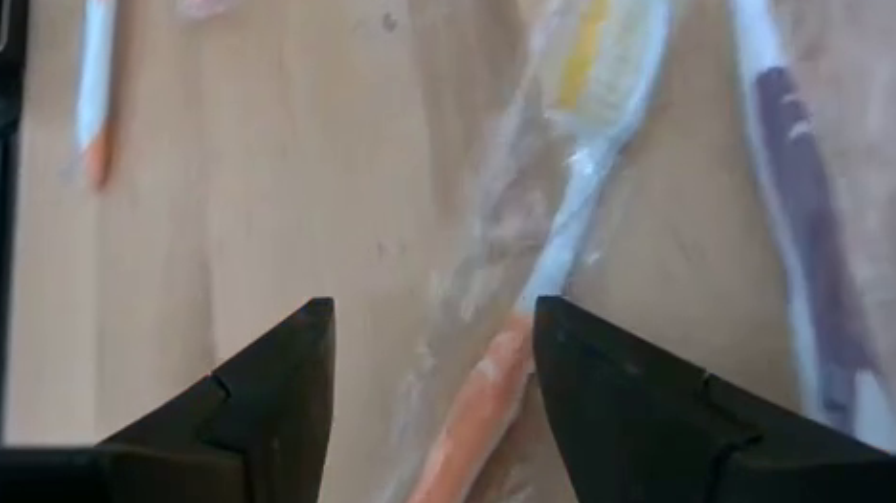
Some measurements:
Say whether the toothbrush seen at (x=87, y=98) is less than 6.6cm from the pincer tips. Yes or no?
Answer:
no
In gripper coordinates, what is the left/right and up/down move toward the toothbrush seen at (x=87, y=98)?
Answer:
left by 10.3cm, up by 2.1cm
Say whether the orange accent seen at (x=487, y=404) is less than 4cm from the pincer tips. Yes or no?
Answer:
yes
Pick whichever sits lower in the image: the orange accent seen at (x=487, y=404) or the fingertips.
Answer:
the orange accent seen at (x=487, y=404)
